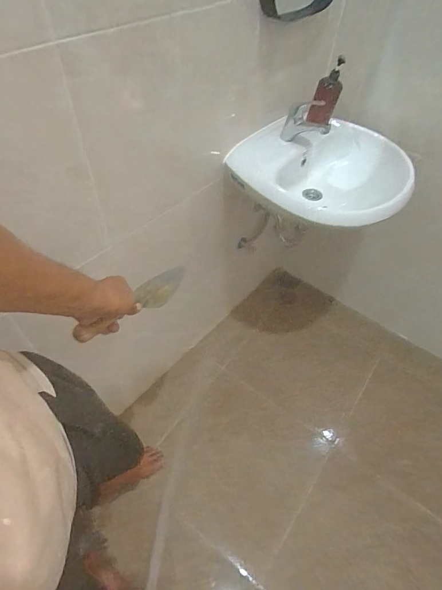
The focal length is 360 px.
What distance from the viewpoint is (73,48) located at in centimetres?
53.9

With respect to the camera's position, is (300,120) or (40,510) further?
(300,120)

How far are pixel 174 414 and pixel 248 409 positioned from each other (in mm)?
273

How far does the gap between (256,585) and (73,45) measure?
1.365 m

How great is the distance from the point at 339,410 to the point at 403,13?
1.275m

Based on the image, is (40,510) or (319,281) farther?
(319,281)

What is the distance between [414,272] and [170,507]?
1349 millimetres

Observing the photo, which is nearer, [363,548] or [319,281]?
[363,548]

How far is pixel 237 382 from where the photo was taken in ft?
4.653

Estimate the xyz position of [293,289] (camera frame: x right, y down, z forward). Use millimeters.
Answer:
(359, -27, 1748)

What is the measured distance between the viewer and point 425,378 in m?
1.516

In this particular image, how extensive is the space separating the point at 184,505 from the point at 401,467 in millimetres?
794

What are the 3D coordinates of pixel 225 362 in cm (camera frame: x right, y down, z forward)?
(1.8, 28.3, 149.3)

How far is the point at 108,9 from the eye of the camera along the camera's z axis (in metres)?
0.548

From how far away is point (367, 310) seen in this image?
1726 millimetres

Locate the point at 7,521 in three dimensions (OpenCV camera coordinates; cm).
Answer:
(-14.7, 15.6, 24.4)

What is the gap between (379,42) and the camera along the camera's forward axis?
107.0cm

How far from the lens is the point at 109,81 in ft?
2.068

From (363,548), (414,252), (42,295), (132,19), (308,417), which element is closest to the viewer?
(42,295)

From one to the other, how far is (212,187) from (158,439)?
34.14 inches

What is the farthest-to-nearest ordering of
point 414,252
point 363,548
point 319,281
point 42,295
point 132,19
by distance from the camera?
1. point 319,281
2. point 414,252
3. point 363,548
4. point 132,19
5. point 42,295

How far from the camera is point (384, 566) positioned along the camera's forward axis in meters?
1.058

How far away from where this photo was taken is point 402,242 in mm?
1540
